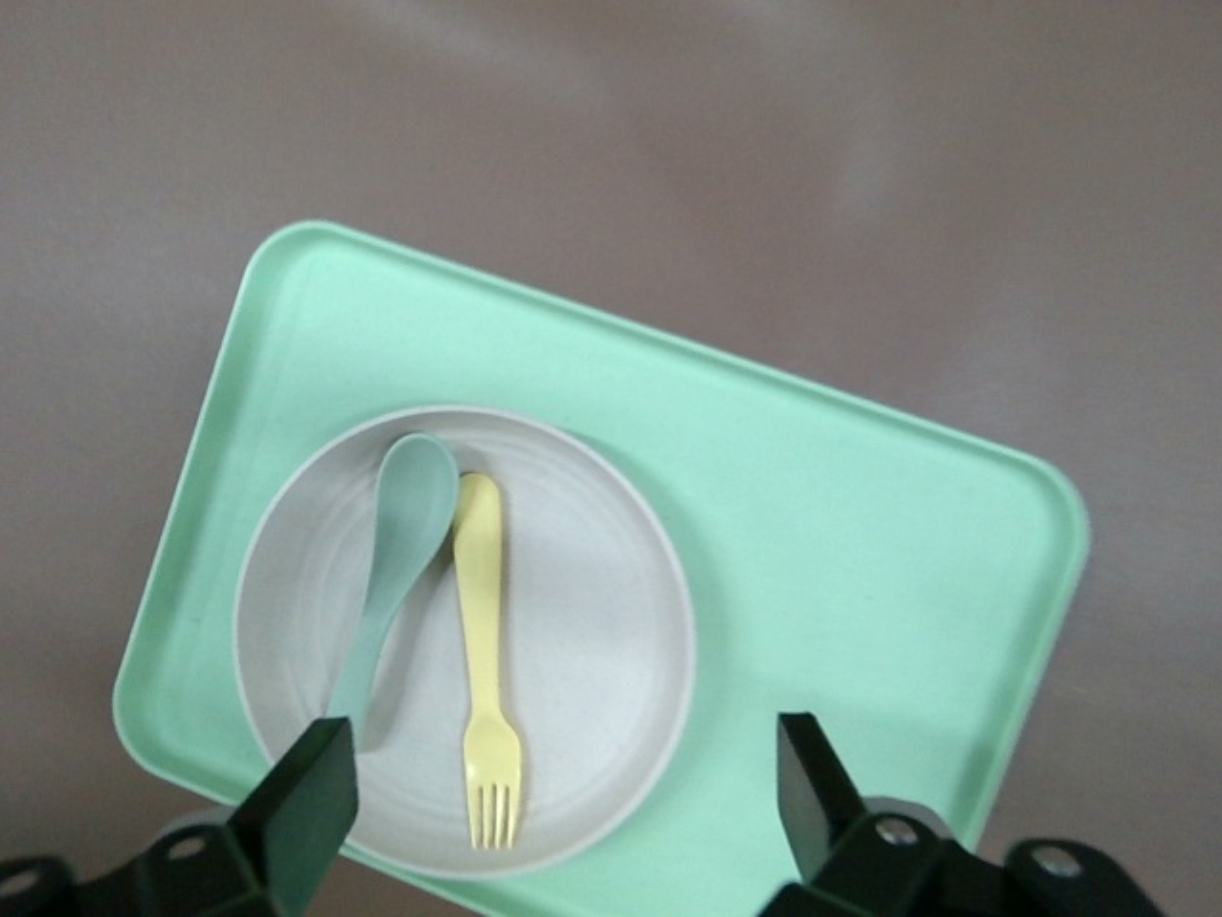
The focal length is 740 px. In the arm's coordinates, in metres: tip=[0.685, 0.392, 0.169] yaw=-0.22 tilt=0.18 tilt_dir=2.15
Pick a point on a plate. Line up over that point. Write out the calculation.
Plate: at (596, 631)
Spot straight below the gripper: (635, 601)
Gap right in the picture ≈ -0.018 m
Gap up in the picture ≈ -0.013 m
Picture right, in the arm's axes = (cos(yaw), sin(yaw)) = (cos(-0.22), sin(-0.22)) = (0.976, -0.218)
Picture up, in the arm's axes = (-sin(yaw), cos(yaw)) = (0.218, 0.976)
Move = gap right * picture right + gap up * picture up = -0.018 * (0.976, -0.218) + (-0.013) * (0.218, 0.976) = (-0.020, -0.009) m
New position = tip + move = (0.685, 0.392) + (-0.020, -0.009) = (0.665, 0.383) m
Distance to move = sqrt((-0.020)^2 + (-0.009)^2) = 0.022 m
Lined up before moving (within 0.02 m)? 0.022 >= 0.02, so no
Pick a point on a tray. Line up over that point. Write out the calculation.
Tray: at (884, 562)
Spot straight below the gripper: (635, 601)
Gap right in the picture ≈ 0.106 m
Gap up in the picture ≈ 0.016 m
Picture right, in the arm's axes = (cos(yaw), sin(yaw)) = (cos(-0.22), sin(-0.22)) = (0.976, -0.218)
Picture up, in the arm's axes = (-sin(yaw), cos(yaw)) = (0.218, 0.976)
Move = gap right * picture right + gap up * picture up = 0.106 * (0.976, -0.218) + 0.016 * (0.218, 0.976) = (0.107, -0.007) m
New position = tip + move = (0.685, 0.392) + (0.107, -0.007) = (0.792, 0.385) m
Distance to move = sqrt(0.107^2 + (-0.007)^2) = 0.107 m
Lined up before moving (within 0.02 m)? 0.107 >= 0.02, so no
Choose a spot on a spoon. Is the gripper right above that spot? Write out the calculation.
Spoon: at (417, 476)
Spot straight below the gripper: (635, 601)
Gap right in the picture ≈ -0.090 m
Gap up in the picture ≈ 0.056 m
Picture right, in the arm's axes = (cos(yaw), sin(yaw)) = (cos(-0.22), sin(-0.22)) = (0.976, -0.218)
Picture up, in the arm's axes = (-sin(yaw), cos(yaw)) = (0.218, 0.976)
Move = gap right * picture right + gap up * picture up = -0.090 * (0.976, -0.218) + 0.056 * (0.218, 0.976) = (-0.076, 0.074) m
New position = tip + move = (0.685, 0.392) + (-0.076, 0.074) = (0.609, 0.466) m
Distance to move = sqrt((-0.076)^2 + 0.074^2) = 0.106 m
Lined up (within 0.02 m)? 0.106 >= 0.02, so no
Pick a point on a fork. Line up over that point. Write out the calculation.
Fork: at (489, 744)
Spot straight below the gripper: (635, 601)
Gap right in the picture ≈ -0.064 m
Gap up in the picture ≈ -0.061 m
Picture right, in the arm's axes = (cos(yaw), sin(yaw)) = (cos(-0.22), sin(-0.22)) = (0.976, -0.218)
Picture up, in the arm's axes = (-sin(yaw), cos(yaw)) = (0.218, 0.976)
Move = gap right * picture right + gap up * picture up = -0.064 * (0.976, -0.218) + (-0.061) * (0.218, 0.976) = (-0.076, -0.046) m
New position = tip + move = (0.685, 0.392) + (-0.076, -0.046) = (0.609, 0.346) m
Distance to move = sqrt((-0.076)^2 + (-0.046)^2) = 0.089 m
Lined up before moving (within 0.02 m)? 0.089 >= 0.02, so no
